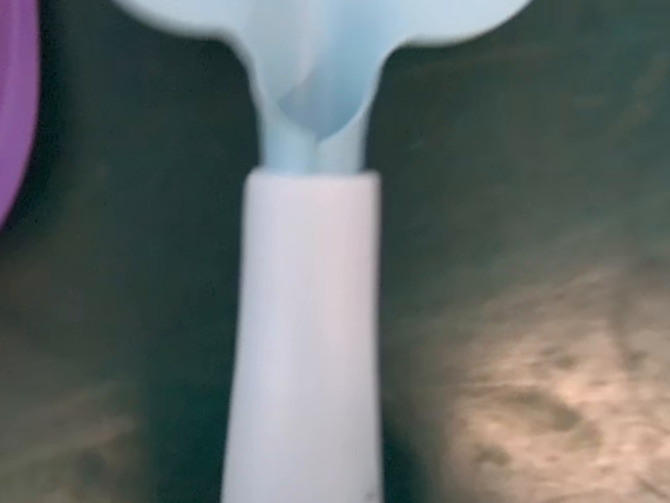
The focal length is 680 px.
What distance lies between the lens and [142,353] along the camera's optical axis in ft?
0.35

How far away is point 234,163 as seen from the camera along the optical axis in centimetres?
10.2

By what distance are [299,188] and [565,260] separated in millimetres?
44

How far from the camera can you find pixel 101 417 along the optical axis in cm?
11.0

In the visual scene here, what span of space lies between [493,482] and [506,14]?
67 mm

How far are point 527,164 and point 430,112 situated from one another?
0.65 inches

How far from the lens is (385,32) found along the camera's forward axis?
95 mm

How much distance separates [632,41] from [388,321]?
5.4 cm

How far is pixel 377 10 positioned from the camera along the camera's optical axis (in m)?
0.10

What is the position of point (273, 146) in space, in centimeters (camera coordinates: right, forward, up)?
(-0.9, 9.6, 1.4)

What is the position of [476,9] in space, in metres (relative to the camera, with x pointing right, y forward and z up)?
(0.020, 0.096, 0.032)

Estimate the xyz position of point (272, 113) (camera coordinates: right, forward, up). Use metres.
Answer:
(-0.009, 0.095, 0.018)

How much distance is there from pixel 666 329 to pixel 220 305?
69mm

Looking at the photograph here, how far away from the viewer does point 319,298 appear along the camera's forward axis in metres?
0.09

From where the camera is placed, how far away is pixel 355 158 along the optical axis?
0.10m

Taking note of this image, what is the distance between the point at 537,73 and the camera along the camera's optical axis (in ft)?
0.33

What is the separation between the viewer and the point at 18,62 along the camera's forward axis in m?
0.09

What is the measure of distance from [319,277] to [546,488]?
0.172 feet

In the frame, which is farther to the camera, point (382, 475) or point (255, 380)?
point (382, 475)
